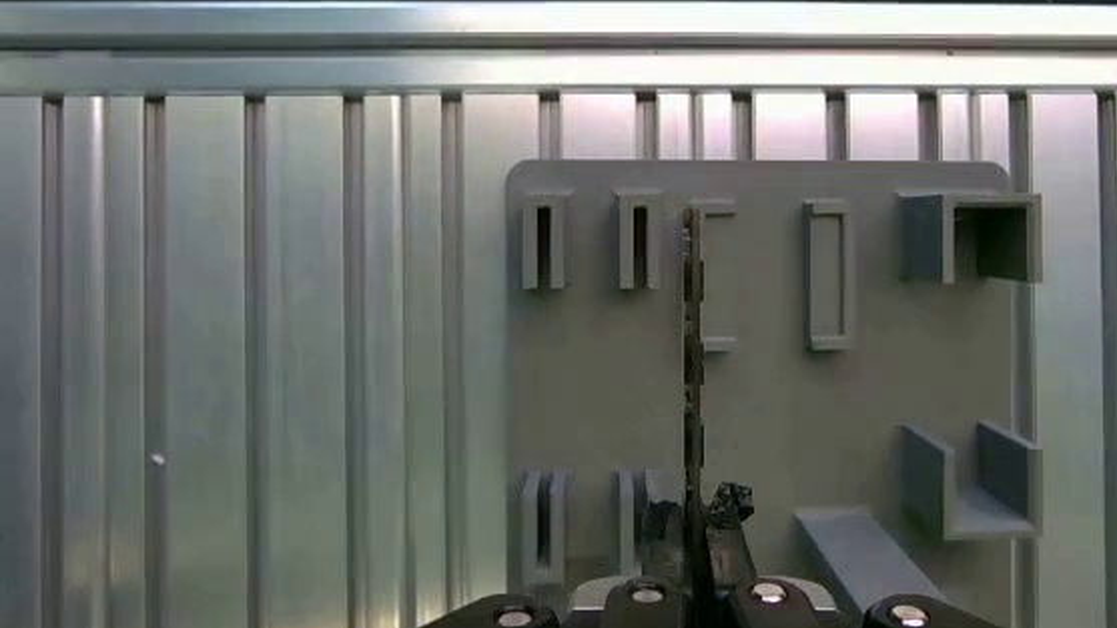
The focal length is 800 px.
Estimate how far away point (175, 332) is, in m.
0.315
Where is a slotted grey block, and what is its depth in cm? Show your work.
Position in the image: (987, 253)
Endpoints: (901, 237), (1039, 237)
Apparent size = 1039 - 901 = 138 px
Physical size ~ 5.0 cm
Distance = focal length * physical size / apparent size = 800 * 5.0 / 138 = 29.0 cm
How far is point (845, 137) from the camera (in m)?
0.333
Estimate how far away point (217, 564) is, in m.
0.315
